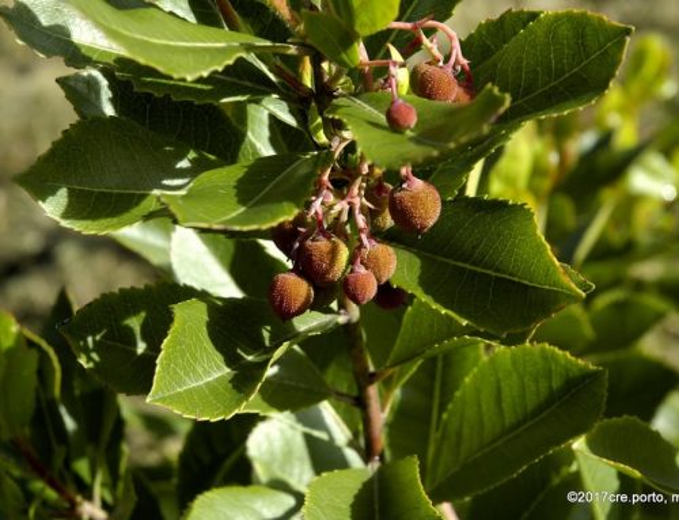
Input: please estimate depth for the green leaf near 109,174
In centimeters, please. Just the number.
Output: 35.8
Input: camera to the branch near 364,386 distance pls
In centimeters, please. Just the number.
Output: 41.1
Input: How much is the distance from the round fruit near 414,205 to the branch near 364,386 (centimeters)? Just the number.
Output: 8.7
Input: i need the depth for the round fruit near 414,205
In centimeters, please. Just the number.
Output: 33.7
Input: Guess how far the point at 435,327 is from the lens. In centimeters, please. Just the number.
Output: 38.4
